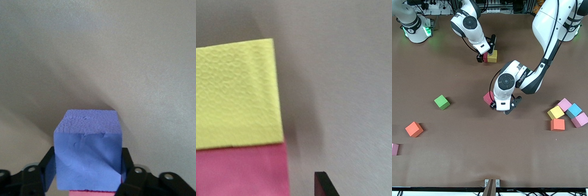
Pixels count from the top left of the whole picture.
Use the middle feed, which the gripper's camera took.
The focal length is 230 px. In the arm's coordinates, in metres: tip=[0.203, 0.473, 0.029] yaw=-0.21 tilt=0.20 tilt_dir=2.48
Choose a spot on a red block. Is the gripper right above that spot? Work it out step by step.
Red block: pixel (239, 189)
Going straight down, the gripper lands at: (247, 175)
Offset right in the picture ≈ 0.002 m
Offset up in the picture ≈ 0.002 m
Picture right, in the arm's axes = (cos(yaw), sin(yaw)) = (cos(-0.21), sin(-0.21)) = (0.978, -0.208)
Picture up, in the arm's axes = (-sin(yaw), cos(yaw)) = (0.208, 0.978)
Move = offset right × picture right + offset up × picture up = 0.002 × (0.978, -0.208) + 0.002 × (0.208, 0.978) = (0.002, 0.002) m
Target = tip + move = (0.203, 0.473) + (0.002, 0.002) = (0.205, 0.475) m
Distance to move = √(0.002² + 0.002²) = 0.003 m
Lined up (within 0.02 m)? 0.003 < 0.02, so yes
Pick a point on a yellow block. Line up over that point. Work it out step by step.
Yellow block: pixel (227, 93)
Going straight down, the gripper lands at: (247, 175)
Offset right in the picture ≈ -0.003 m
Offset up in the picture ≈ 0.060 m
Picture right, in the arm's axes = (cos(yaw), sin(yaw)) = (cos(-0.21), sin(-0.21)) = (0.978, -0.208)
Picture up, in the arm's axes = (-sin(yaw), cos(yaw)) = (0.208, 0.978)
Move = offset right × picture right + offset up × picture up = -0.003 × (0.978, -0.208) + 0.060 × (0.208, 0.978) = (0.010, 0.059) m
Target = tip + move = (0.203, 0.473) + (0.010, 0.059) = (0.213, 0.532) m
Distance to move = √(0.010² + 0.059²) = 0.060 m
Lined up to begin with (within 0.02 m)? 0.060 ≥ 0.02, so no
